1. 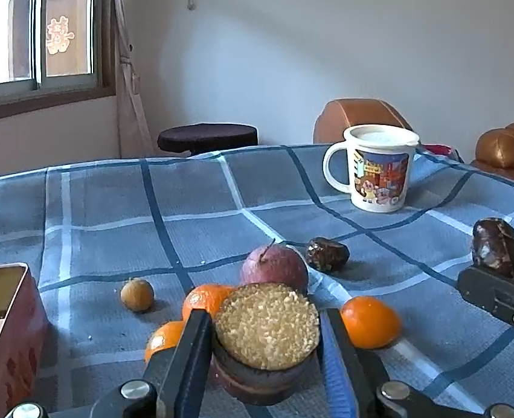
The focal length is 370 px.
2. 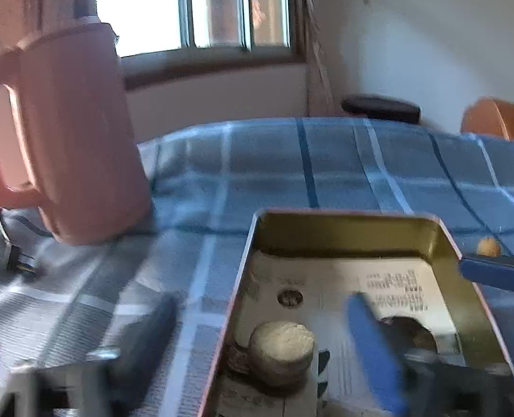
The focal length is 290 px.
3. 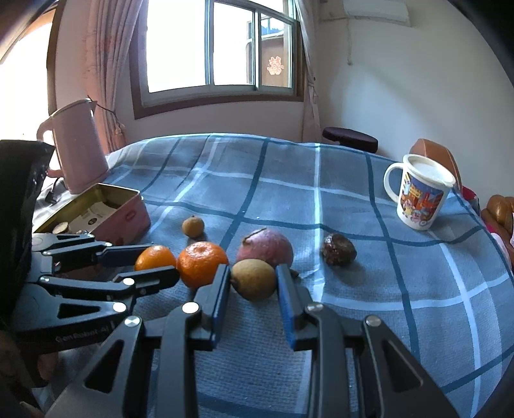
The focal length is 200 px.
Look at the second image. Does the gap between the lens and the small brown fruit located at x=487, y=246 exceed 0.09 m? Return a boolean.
true
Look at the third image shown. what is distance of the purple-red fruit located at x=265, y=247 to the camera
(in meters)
I'd estimate 0.15 m.
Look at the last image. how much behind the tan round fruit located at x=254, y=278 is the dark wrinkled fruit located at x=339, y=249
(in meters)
That's about 0.07 m.
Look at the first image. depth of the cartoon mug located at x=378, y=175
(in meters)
Depth: 0.44 m.
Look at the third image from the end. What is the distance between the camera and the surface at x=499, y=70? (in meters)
It's roughly 2.19 m from the lens.
